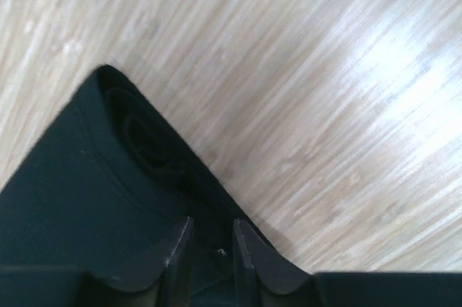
### Tell me the distance from the camera to the black fabric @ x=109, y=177. [millimeters] A rough figure will do.
176

### For the next grasp on the black fabric, shift left or shift right?
left

